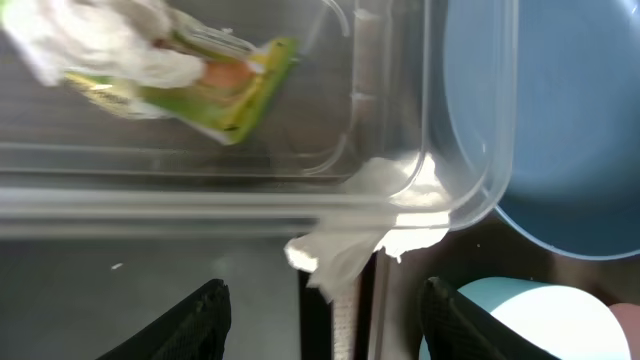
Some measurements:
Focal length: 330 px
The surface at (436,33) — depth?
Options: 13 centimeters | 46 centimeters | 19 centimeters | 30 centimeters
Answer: 19 centimeters
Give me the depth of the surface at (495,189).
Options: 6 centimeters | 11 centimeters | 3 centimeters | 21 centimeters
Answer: 21 centimeters
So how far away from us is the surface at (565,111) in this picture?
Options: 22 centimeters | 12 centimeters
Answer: 22 centimeters
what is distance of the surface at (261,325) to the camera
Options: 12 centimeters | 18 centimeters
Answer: 18 centimeters
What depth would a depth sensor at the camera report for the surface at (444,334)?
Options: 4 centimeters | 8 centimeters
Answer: 8 centimeters
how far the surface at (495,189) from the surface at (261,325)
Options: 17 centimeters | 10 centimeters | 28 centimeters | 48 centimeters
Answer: 17 centimeters
